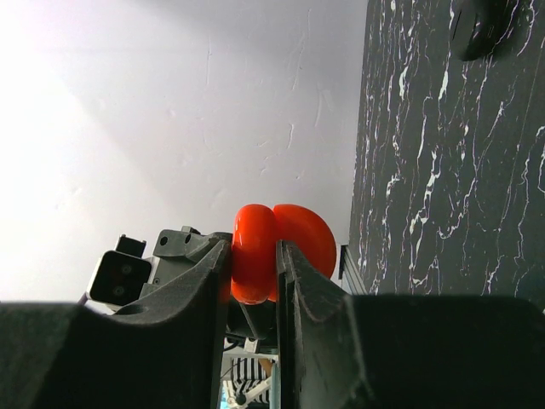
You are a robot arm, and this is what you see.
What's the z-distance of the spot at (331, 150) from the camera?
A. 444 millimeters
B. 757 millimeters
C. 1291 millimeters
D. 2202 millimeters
B. 757 millimeters
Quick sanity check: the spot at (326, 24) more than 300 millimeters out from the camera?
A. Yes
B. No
A. Yes
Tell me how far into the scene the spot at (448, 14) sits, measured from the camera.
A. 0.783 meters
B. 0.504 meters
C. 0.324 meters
C. 0.324 meters
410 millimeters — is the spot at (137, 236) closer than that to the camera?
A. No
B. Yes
A. No
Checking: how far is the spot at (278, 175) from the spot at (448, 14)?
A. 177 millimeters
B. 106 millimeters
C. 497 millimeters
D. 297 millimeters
C. 497 millimeters
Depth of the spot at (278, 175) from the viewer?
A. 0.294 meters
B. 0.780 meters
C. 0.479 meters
B. 0.780 meters
